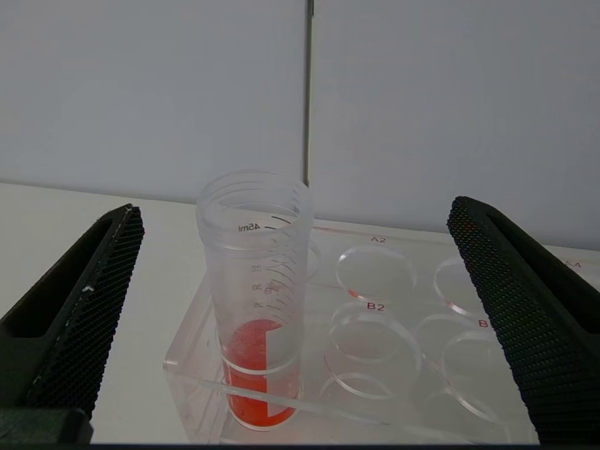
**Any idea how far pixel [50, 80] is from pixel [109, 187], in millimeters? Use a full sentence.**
The distance from pixel [50, 80] to pixel [109, 187] is 88 millimeters.

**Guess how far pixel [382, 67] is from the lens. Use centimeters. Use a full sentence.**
The estimated depth of pixel [382, 67] from the camera is 22.8 centimeters.

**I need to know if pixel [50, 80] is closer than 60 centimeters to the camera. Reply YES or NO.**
YES.

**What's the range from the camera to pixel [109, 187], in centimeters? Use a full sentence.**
In this image, the depth of pixel [109, 187] is roughly 31.6 centimeters.

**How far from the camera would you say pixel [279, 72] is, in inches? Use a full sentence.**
From the lens, pixel [279, 72] is about 9.4 inches away.

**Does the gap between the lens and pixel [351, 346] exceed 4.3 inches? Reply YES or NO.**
YES.

